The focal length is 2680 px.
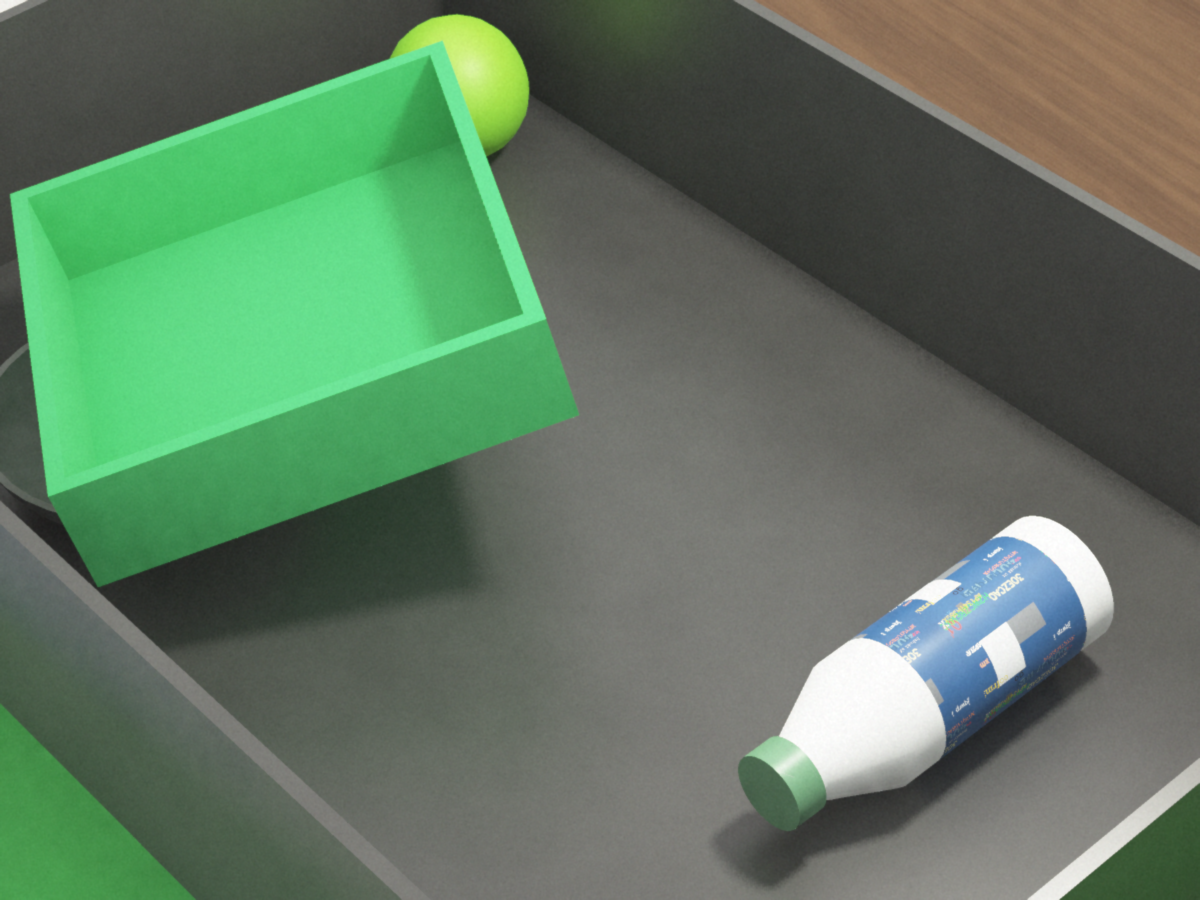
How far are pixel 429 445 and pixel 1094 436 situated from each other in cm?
27.7

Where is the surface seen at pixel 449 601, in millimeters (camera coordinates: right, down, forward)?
(-58, 58, 1023)

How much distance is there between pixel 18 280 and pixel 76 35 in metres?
0.11

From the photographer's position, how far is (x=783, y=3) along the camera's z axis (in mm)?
2644

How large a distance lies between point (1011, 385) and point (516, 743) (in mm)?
268

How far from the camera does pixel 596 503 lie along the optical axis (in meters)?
1.06

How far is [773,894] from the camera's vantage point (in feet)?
3.01

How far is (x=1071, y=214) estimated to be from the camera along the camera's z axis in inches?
39.98

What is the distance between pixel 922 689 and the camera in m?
0.92

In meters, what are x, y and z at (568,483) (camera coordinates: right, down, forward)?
(-0.013, 0.013, 1.070)

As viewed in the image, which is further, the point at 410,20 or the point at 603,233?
the point at 410,20

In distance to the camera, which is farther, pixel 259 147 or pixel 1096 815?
pixel 259 147

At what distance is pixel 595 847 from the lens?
3.066ft

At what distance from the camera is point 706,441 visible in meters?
1.09

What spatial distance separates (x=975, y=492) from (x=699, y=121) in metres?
0.22

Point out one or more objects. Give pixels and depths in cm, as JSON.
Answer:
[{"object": "tray", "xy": [274, 311], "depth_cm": 106.0}]

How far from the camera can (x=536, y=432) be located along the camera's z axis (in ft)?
3.58

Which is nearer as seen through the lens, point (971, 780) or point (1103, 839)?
point (1103, 839)
